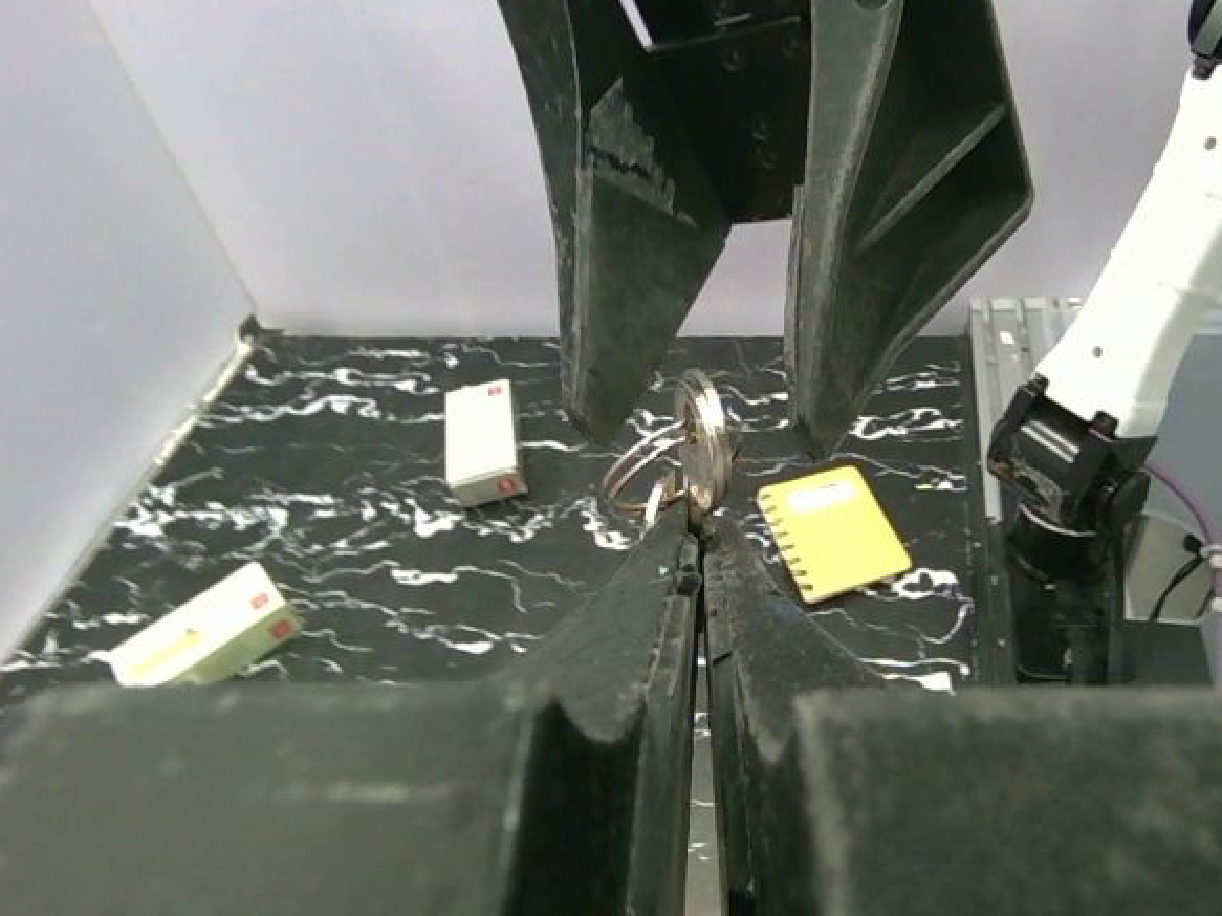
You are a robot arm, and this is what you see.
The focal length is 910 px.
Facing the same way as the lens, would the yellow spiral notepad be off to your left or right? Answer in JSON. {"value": "right"}
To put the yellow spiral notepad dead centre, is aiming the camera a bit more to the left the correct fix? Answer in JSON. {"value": "no"}
